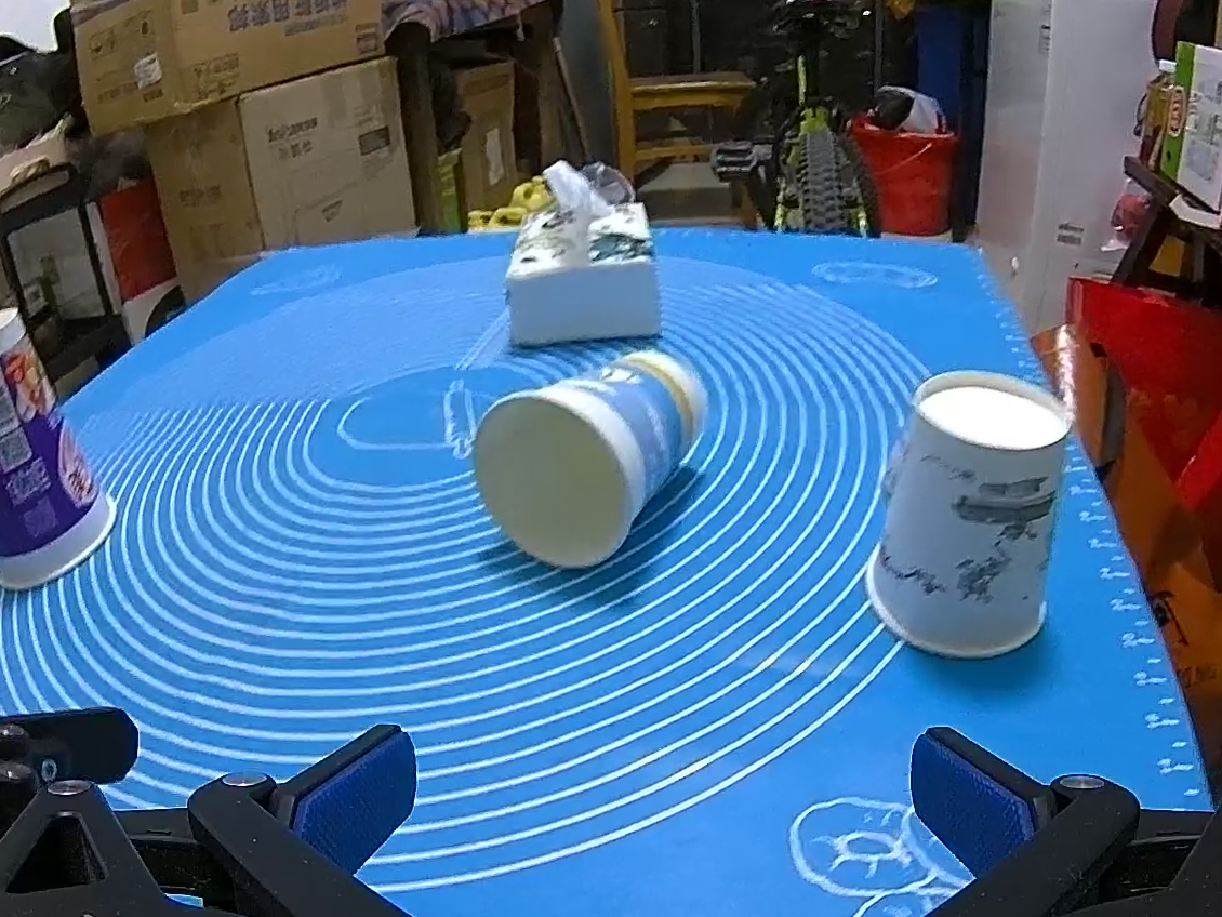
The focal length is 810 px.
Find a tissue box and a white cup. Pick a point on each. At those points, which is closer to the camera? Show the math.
Tissue box: at (560, 294), depth ≈ 45.9 cm
White cup: at (957, 567), depth ≈ 24.9 cm
Comparison: 24.9 < 45.9
Closer to the camera: white cup
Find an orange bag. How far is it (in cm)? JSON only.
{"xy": [1216, 655], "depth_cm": 60.1}
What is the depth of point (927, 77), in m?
2.019
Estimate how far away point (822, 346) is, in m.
0.465
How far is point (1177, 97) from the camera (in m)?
0.858
